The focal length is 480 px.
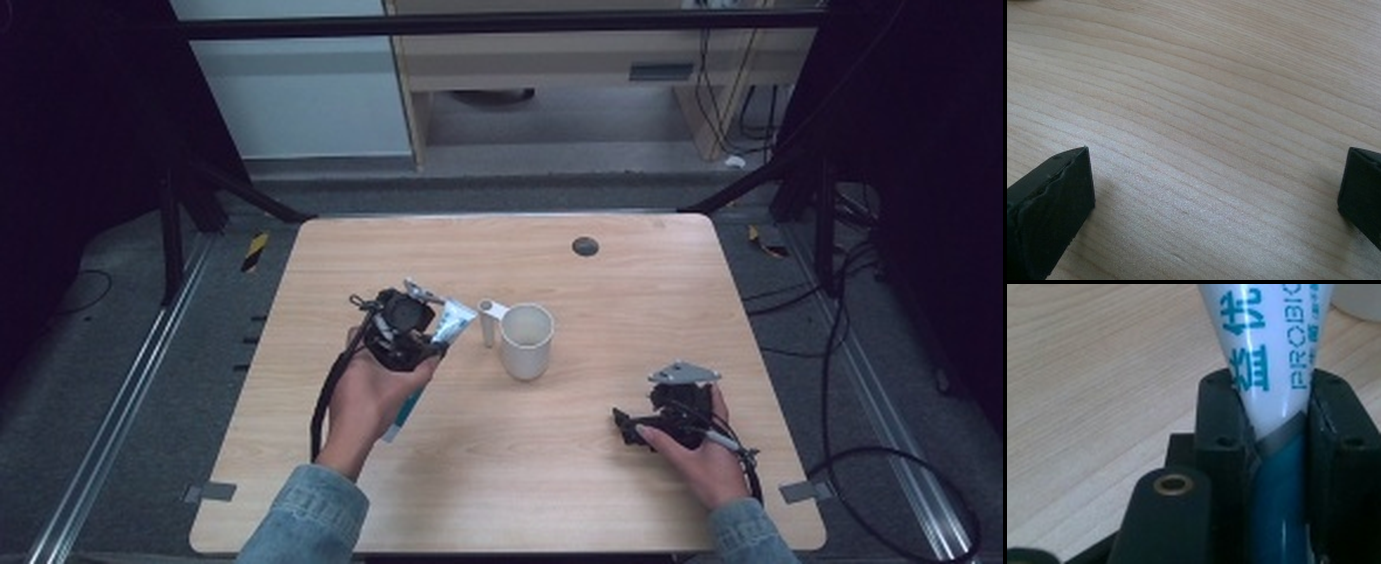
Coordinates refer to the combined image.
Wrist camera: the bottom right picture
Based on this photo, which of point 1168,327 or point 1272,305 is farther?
point 1168,327

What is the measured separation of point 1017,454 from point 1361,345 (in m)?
0.18

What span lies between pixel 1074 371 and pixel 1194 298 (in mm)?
71

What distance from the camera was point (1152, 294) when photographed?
249 millimetres

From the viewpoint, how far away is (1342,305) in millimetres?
229

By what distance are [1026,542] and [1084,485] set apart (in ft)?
0.12

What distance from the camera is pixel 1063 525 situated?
0.746ft

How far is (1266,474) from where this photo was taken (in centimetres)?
8.7

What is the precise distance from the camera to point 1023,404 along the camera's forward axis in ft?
0.79

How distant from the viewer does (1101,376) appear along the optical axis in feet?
0.79

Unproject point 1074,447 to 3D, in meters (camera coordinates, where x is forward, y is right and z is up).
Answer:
(0.235, -0.056, -0.011)

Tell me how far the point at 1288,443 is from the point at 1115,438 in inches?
6.15

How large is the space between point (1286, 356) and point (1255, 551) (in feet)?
0.11

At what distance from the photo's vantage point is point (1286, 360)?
0.277 feet

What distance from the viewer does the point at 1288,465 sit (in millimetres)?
87

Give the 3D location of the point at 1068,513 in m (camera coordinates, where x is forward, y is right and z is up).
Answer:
(0.228, -0.057, -0.041)

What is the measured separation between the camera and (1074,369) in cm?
24.3

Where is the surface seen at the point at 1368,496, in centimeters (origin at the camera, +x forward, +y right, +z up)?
(7.5, 2.7, -1.1)

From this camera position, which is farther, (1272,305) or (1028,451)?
(1028,451)

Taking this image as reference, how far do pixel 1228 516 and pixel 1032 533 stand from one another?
17.2cm
